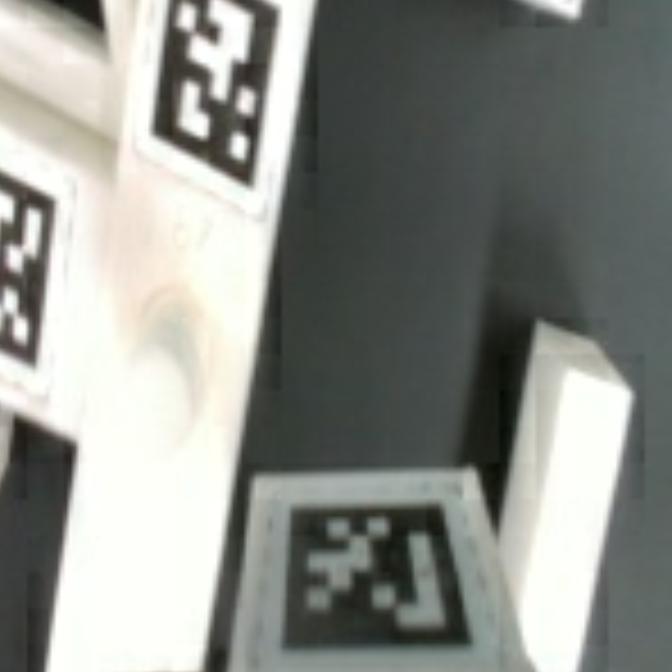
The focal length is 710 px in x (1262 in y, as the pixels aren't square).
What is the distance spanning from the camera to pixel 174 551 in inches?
5.59

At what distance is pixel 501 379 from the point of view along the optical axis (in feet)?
0.824

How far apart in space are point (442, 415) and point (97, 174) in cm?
14.8

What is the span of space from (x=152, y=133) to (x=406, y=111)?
0.399ft

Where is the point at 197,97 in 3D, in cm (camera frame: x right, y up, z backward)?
(-2.5, 2.4, -12.8)

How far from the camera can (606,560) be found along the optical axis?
265 mm

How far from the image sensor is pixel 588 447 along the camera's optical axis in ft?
0.736

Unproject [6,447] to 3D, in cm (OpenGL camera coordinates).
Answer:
(-10.7, -2.0, -23.3)

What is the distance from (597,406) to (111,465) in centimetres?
15.0

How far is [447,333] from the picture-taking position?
0.810 ft

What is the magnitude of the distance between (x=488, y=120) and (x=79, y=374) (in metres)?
0.148

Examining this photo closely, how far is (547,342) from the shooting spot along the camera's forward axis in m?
0.242

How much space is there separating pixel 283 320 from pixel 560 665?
0.111 m

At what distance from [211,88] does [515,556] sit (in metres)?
0.158

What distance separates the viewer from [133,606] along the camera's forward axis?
0.471 feet

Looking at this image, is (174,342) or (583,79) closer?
(174,342)

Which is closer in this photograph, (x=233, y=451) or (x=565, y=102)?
(x=233, y=451)

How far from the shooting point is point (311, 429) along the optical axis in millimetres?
248

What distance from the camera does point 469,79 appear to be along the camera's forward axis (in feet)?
0.771

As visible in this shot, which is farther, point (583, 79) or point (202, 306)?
point (583, 79)

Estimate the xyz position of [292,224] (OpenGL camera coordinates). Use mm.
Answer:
(-14, 21, -237)
